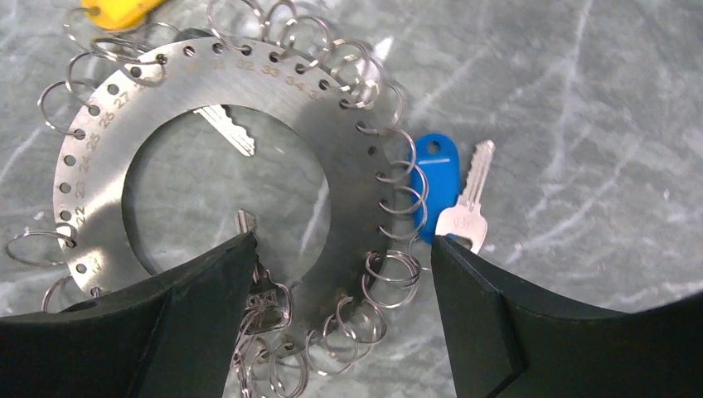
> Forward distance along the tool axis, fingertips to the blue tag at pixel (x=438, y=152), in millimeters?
I'd say 33 millimeters.
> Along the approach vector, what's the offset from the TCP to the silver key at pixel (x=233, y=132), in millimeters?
37 millimeters.
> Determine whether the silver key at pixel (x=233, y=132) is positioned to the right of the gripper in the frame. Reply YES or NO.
NO
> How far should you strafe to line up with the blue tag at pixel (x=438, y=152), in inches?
Approximately 1.6 inches to the right.
